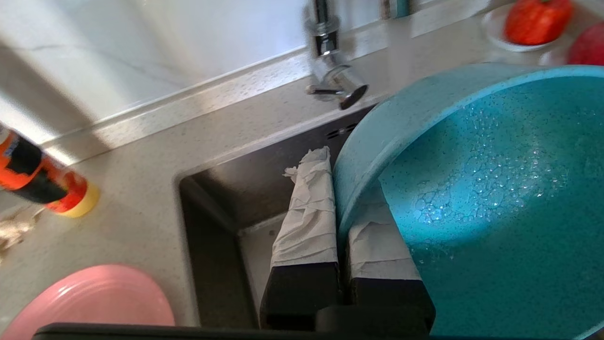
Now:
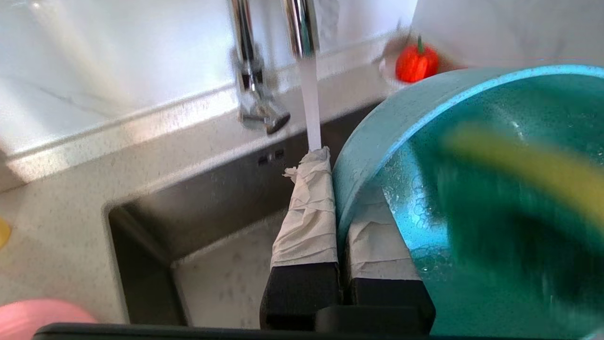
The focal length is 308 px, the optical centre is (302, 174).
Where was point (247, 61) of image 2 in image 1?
[321, 21]
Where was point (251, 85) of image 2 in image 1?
[325, 50]
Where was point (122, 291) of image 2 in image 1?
[189, 264]
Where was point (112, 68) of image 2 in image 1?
[181, 36]
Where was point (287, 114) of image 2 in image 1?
[363, 85]
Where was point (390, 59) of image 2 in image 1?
[499, 10]
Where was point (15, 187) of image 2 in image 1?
[102, 153]
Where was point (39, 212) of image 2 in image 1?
[120, 178]
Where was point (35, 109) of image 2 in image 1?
[113, 80]
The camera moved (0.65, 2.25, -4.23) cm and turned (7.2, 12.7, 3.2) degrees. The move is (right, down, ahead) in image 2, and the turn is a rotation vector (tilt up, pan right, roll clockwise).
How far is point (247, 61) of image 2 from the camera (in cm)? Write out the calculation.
Match in image 1: (321, 21)
Lens distortion: small
With the camera's turn undone = (321, 21) rotated by (-7.2, -12.7, -3.2) degrees = (246, 66)
Shift in y = 66 − 61 = 5 px, too small to triangulate
Depth ≈ 42.0 cm
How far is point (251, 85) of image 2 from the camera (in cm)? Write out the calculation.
Match in image 1: (325, 50)
Lens distortion: small
With the camera's turn undone = (325, 50) rotated by (-7.2, -12.7, -3.2) degrees = (251, 93)
Shift in y = 93 − 85 = 8 px, too small to triangulate
Depth ≈ 43.5 cm
